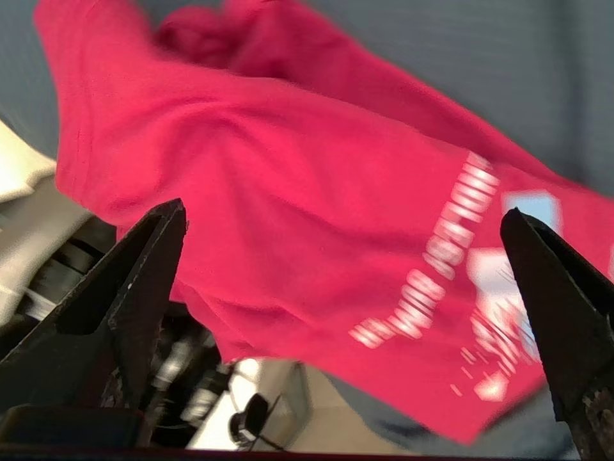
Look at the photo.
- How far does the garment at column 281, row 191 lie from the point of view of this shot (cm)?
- I'd say 18.5 cm.
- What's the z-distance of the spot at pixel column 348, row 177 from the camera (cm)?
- About 18.9 cm.
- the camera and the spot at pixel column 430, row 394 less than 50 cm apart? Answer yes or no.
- yes
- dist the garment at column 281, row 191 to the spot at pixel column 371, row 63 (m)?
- The distance is about 0.084 m.
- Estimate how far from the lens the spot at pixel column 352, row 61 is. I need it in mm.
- I'd estimate 211 mm.
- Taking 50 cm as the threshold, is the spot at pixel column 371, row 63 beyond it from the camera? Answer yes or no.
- no
